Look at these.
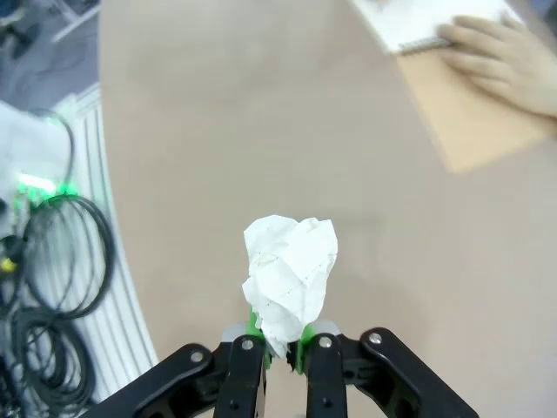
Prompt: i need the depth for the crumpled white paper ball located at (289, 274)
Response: I'd estimate 10.8cm.

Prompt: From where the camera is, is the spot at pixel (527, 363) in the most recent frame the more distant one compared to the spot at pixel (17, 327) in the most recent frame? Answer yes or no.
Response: no

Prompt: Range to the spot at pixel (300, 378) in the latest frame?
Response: Looks like 25.9cm.

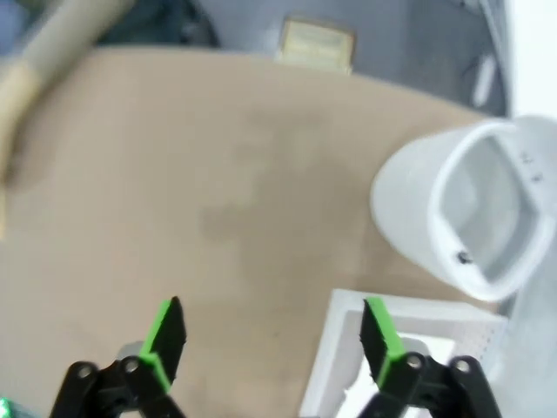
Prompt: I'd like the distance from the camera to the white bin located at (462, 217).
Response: Its depth is about 33.2cm.

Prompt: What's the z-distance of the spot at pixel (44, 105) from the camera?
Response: The camera is 30.6cm from the spot at pixel (44, 105).

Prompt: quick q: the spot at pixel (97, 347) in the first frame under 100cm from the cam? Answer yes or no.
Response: yes

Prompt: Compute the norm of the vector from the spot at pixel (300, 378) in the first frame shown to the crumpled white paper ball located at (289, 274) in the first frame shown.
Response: It comes to 19.7cm.

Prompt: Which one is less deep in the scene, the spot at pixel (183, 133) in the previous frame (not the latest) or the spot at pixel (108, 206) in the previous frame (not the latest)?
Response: The spot at pixel (183, 133) in the previous frame (not the latest) is nearer the lens.

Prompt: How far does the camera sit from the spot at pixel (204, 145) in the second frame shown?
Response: Around 32.2cm.

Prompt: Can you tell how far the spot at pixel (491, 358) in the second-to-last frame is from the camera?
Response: Estimated at 23.1cm.

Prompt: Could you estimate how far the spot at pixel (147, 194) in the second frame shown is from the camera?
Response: I'd estimate 32.6cm.

